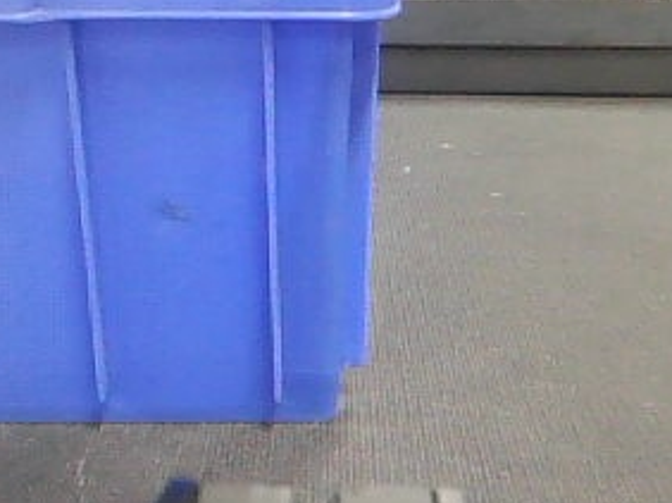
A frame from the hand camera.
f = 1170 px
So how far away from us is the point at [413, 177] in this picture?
about 772 mm
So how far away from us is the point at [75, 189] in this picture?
about 401 mm
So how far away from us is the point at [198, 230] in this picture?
about 410 mm
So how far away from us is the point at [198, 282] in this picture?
about 419 mm
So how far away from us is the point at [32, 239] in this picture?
about 408 mm
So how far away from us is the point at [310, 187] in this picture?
about 409 mm
